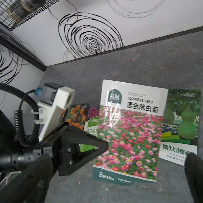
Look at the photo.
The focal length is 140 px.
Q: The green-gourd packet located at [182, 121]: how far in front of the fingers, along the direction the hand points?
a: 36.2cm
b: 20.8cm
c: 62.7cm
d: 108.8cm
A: b
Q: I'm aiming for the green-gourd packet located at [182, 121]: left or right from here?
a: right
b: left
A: a
